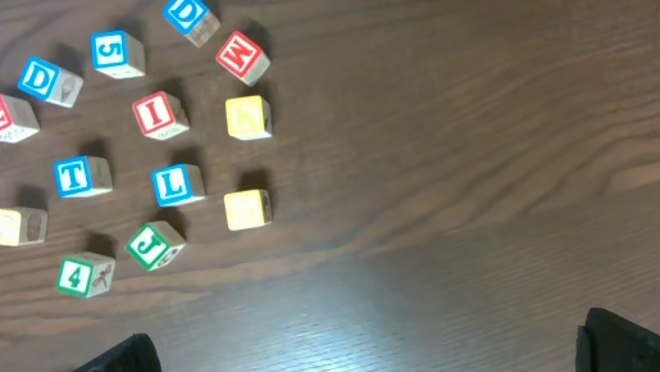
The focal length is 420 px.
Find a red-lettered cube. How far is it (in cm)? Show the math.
Location: (159, 109)
Edges: (152, 96), (169, 137)
Apparent span = √((169 − 152)² + (137 − 96)²) = 44 px
True span ≈ 3.7 cm
Distance = focal length × true span / apparent span = 420 × 3.7 / 44 = 35.3 cm
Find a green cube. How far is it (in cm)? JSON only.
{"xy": [156, 244], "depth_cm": 34.9}
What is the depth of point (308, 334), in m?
0.376
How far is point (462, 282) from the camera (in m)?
0.369
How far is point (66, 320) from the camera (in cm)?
38.5
